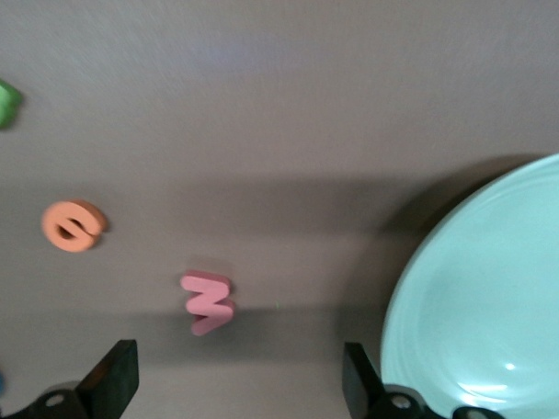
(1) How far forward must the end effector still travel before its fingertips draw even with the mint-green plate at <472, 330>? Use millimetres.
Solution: 37 mm.
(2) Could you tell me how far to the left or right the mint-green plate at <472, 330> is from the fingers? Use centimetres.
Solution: Right: 12.9 cm.
